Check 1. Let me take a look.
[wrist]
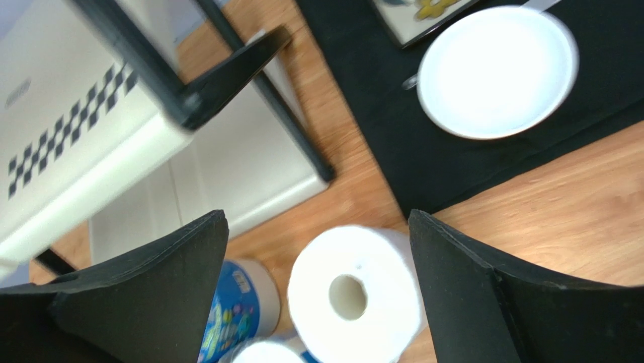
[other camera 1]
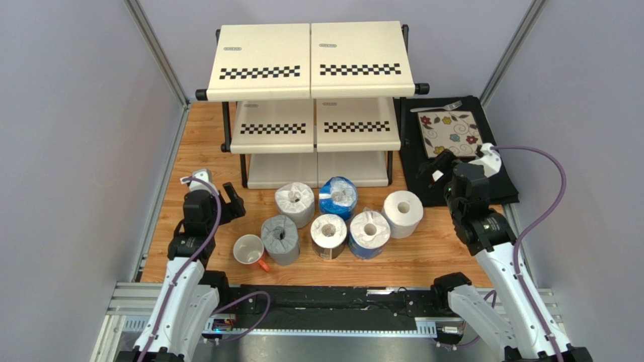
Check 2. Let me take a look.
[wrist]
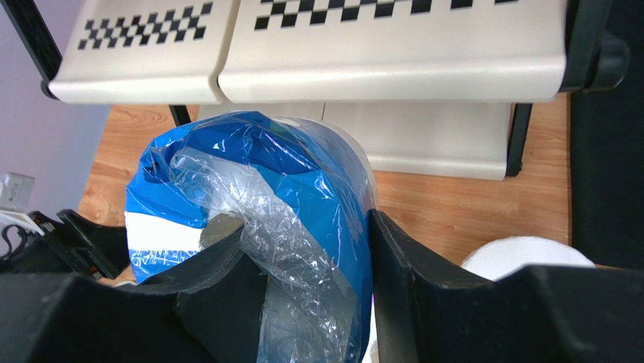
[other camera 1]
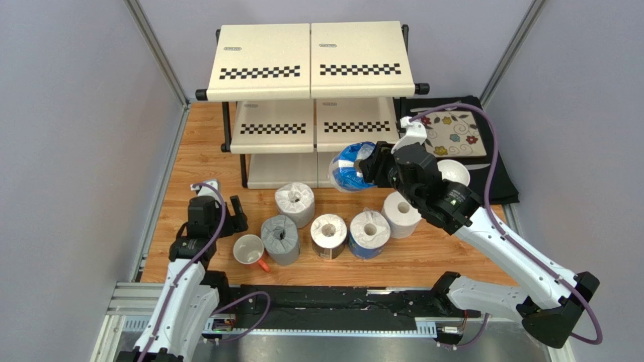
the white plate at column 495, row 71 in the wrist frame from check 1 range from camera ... 304 millimetres.
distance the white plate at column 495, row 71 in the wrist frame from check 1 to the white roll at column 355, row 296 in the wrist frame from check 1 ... 243 millimetres.
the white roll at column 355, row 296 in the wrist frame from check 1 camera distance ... 269 millimetres.
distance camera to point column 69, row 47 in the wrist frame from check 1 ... 283 millimetres.
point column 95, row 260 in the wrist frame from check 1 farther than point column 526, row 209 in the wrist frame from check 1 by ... 256 millimetres.
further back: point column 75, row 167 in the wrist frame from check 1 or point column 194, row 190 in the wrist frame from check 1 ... Point column 194, row 190 in the wrist frame from check 1.
